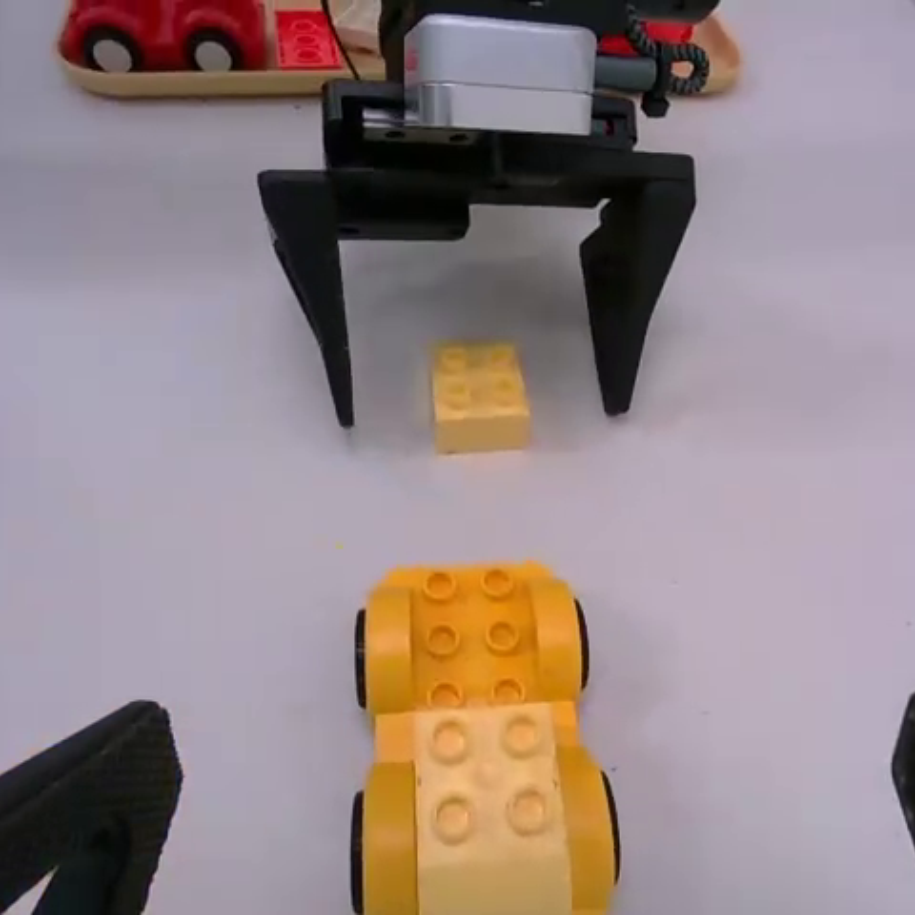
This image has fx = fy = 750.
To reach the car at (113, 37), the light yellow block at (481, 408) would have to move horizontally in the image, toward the left.
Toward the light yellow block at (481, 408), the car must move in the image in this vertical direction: down.
